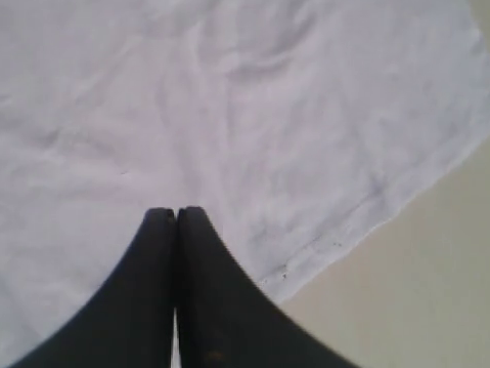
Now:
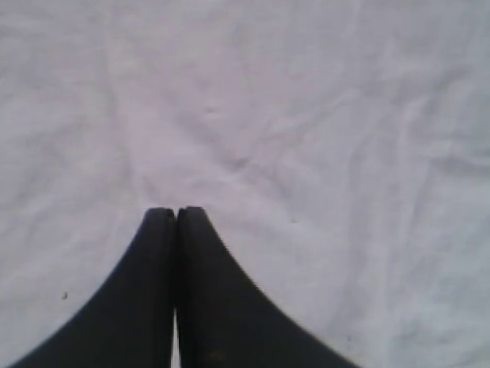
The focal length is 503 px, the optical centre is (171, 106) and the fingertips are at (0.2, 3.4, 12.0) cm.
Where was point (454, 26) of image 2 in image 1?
out of view
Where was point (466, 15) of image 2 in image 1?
out of view
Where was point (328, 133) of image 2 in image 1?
[127, 82]
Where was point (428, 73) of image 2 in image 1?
out of view
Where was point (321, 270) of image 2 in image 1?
[164, 205]
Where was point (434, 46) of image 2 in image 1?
out of view
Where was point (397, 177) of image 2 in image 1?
[203, 100]
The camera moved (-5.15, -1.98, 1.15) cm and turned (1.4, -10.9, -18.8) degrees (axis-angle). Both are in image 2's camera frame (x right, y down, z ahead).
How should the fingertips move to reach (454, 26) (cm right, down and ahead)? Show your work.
In image 1: out of view, so can't triangulate
Depth by eye ≈ 26.4 cm
Right of the camera ≈ 14.7 cm
Down from the camera ≈ -4.1 cm
Offset = (right, down, depth) − fingertips = (14.7, -4.1, 26.4) − (0.2, 3.4, 12.0) = (14.5, -7.5, 14.4) cm
If I closed now, would that point be between the fingertips? no
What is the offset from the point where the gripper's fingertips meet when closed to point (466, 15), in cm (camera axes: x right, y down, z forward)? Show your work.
In image 1: out of view, so can't triangulate
Depth by eye ≈ 26.3 cm
Right of the camera ≈ 15.2 cm
Down from the camera ≈ -4.7 cm
Offset = (right, down, depth) − fingertips = (15.2, -4.7, 26.3) − (0.2, 3.4, 12.0) = (15.0, -8.1, 14.3) cm
If I closed now, would that point be between the fingertips? no
